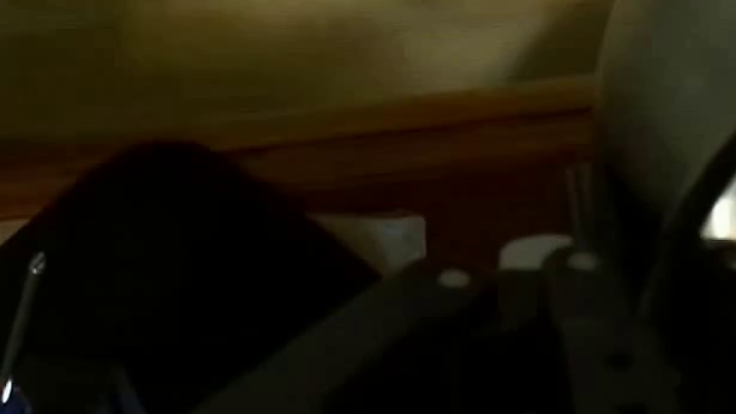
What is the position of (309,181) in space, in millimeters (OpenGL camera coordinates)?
(-23, 10, -355)

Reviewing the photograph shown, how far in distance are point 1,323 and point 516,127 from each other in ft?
0.75

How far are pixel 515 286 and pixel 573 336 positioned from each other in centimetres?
2.7

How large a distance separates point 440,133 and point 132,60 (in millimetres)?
231

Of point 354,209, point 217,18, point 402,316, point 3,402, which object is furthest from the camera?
point 217,18

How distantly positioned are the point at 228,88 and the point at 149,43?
0.164 ft

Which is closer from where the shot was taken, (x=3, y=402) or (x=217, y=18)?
(x=3, y=402)

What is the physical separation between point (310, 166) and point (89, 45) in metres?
0.21

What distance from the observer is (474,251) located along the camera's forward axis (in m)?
0.38

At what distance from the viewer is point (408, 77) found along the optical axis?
50.8 cm

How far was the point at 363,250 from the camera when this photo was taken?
374 mm

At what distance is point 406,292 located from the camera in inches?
4.67

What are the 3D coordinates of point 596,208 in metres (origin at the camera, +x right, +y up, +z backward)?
(0.038, 0.000, -0.144)

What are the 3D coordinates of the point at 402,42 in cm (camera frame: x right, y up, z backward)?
(2.0, 9.4, -49.4)

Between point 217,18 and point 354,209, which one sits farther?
point 217,18

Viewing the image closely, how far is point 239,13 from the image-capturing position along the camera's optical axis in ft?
1.59

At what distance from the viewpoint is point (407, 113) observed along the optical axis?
357 mm

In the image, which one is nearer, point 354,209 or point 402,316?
point 402,316

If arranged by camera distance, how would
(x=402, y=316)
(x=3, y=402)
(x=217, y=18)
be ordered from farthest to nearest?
(x=217, y=18), (x=3, y=402), (x=402, y=316)

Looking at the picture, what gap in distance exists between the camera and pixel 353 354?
0.351ft

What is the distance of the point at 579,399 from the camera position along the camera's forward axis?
91 mm

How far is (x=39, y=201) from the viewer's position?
1.189ft
